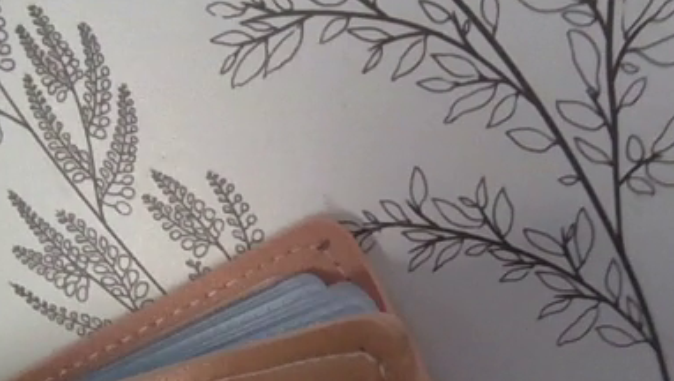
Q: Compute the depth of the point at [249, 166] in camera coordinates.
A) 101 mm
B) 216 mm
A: A
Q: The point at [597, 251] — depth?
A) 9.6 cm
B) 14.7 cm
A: A
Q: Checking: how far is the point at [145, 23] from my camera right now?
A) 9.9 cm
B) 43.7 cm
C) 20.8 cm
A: A
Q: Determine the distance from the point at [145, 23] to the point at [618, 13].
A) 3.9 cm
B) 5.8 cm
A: B
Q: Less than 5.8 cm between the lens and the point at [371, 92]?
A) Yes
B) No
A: B
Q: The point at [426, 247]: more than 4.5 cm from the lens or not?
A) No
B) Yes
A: B
